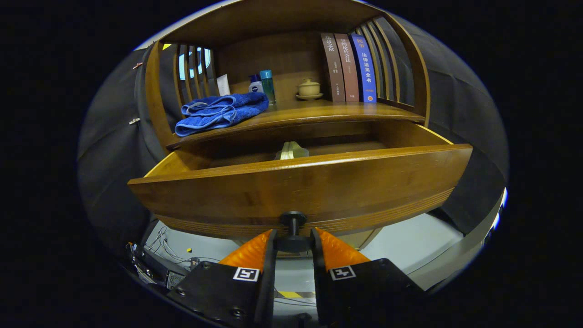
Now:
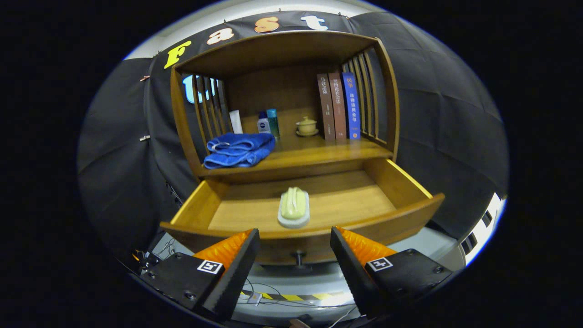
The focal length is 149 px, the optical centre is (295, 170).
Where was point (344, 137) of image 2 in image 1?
[356, 99]
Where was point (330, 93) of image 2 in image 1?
[337, 51]
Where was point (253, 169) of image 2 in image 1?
[233, 128]
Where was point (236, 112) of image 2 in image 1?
[223, 77]
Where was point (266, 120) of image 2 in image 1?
[259, 83]
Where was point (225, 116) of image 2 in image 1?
[211, 82]
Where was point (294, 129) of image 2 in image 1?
[294, 93]
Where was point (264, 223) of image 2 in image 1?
hidden
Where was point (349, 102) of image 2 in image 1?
[361, 61]
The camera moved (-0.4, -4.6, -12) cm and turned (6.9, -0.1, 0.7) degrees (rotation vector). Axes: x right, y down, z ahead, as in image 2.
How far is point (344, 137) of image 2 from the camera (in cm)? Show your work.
In image 1: (356, 99)
Lens distortion: too large to triangulate
Estimated depth ≈ 48.8 cm
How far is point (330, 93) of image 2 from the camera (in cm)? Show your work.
In image 1: (337, 51)
Lens distortion: too large to triangulate
Estimated depth ≈ 41.2 cm
